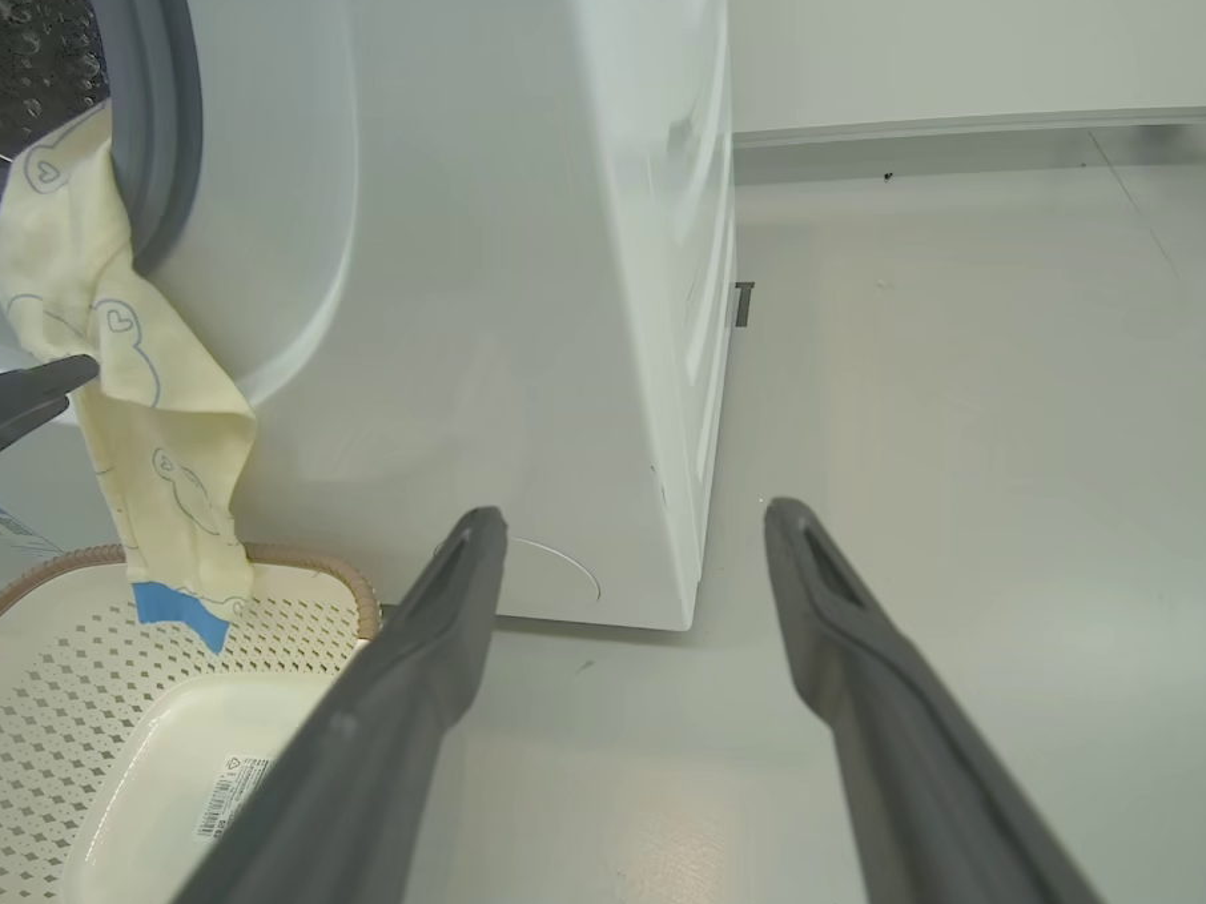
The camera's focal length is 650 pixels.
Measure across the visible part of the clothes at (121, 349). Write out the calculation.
Real size ≈ 27.4 cm
Edge pixels: (29, 148), (242, 610)
Size in the image = sqrt((242 - 29)^2 + (610 - 148)^2) = 509 px
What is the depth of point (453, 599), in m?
0.084
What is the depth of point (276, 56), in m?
0.209
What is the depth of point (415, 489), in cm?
36.1
